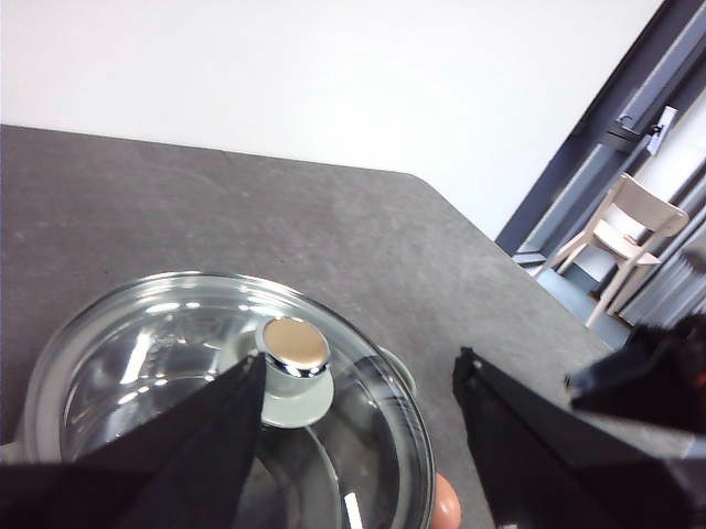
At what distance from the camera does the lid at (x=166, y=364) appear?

Depth: 14 in.

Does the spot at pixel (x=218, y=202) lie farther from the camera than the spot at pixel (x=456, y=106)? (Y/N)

N

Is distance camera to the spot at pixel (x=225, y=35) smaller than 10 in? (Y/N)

N

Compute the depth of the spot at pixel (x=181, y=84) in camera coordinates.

That's 29 in.

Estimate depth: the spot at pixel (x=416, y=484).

About 13 in from the camera.

